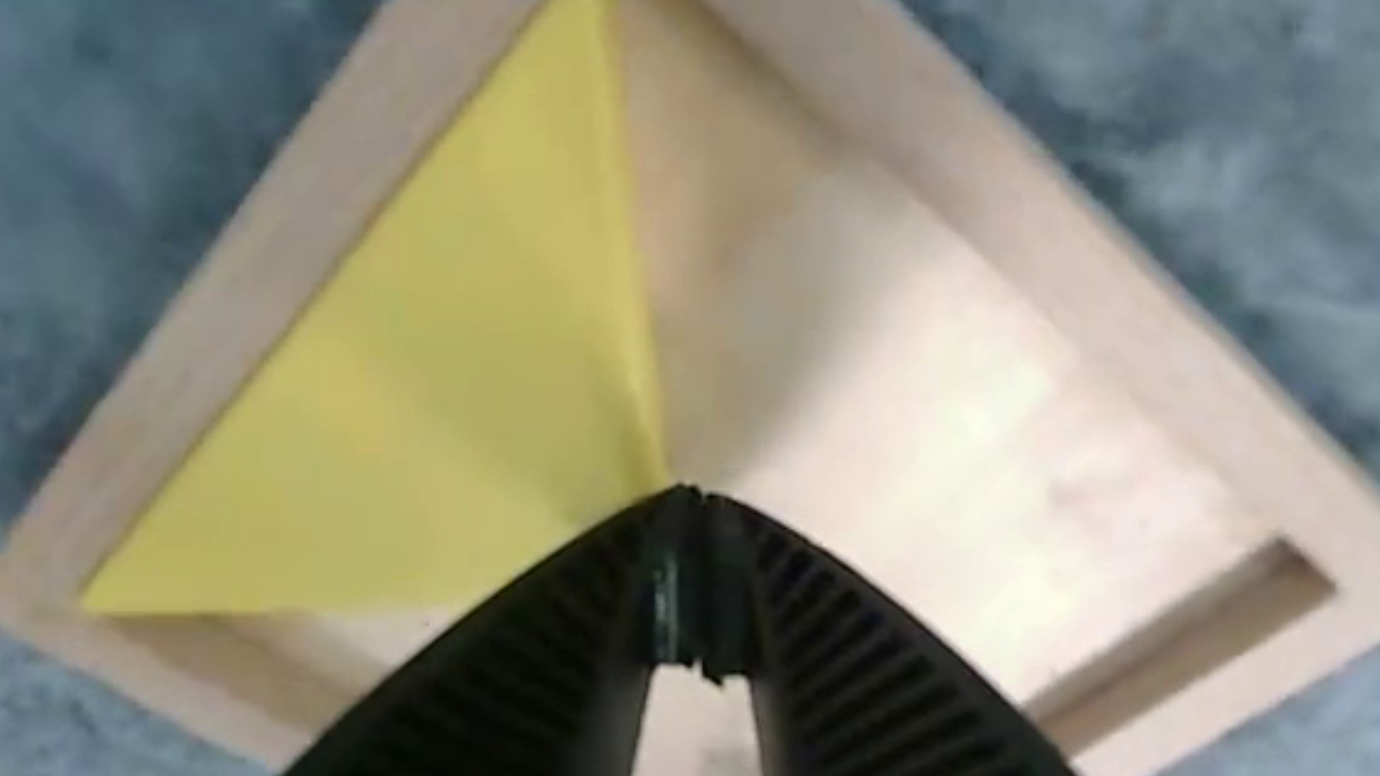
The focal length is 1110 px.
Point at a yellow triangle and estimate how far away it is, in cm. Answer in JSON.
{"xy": [422, 420], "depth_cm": 11.3}
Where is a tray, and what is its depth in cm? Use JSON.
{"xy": [942, 139], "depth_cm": 9.7}
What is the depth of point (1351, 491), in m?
0.115
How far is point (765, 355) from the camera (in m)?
0.117
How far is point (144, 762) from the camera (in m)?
0.155
